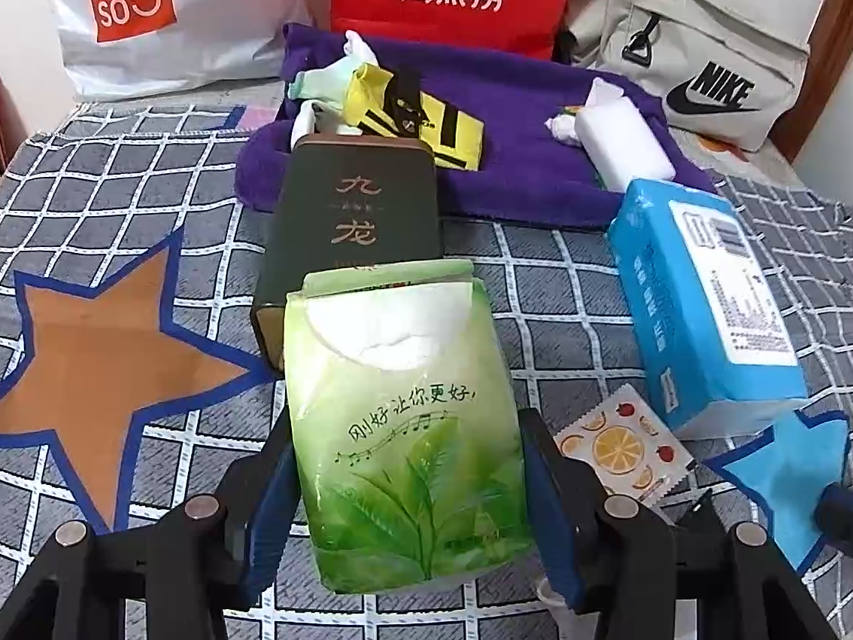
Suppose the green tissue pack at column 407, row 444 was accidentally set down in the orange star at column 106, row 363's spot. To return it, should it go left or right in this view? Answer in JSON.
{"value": "right"}
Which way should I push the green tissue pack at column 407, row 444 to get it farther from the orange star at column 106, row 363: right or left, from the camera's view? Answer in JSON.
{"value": "right"}
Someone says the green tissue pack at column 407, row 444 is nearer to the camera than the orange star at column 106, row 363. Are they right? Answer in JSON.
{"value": "yes"}
